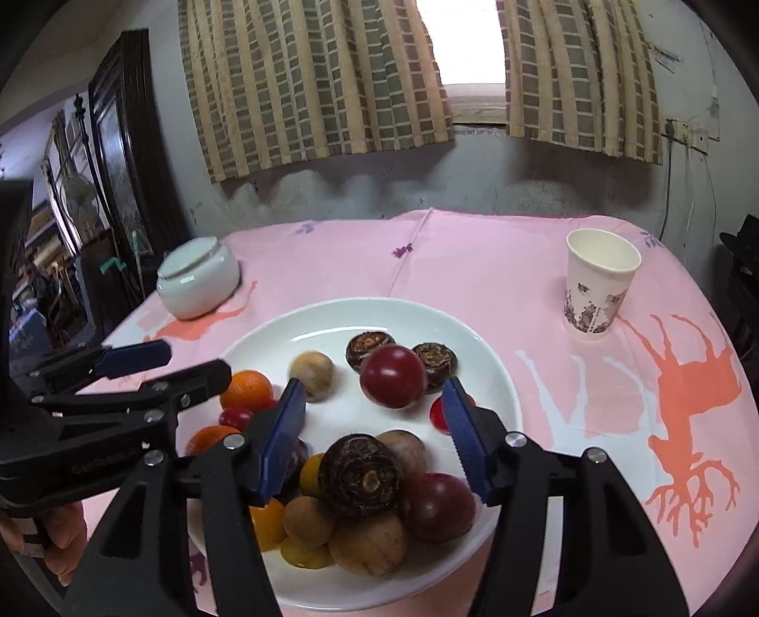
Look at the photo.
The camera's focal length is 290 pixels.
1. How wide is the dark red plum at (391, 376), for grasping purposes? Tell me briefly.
Roughly 1.6 in.
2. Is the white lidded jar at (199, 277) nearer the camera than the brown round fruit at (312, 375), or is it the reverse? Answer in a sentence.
The brown round fruit is in front.
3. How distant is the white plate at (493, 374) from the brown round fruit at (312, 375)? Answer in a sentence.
It's about 5.2 in.
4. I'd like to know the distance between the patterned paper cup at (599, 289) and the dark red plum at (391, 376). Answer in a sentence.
It's about 6.9 in.
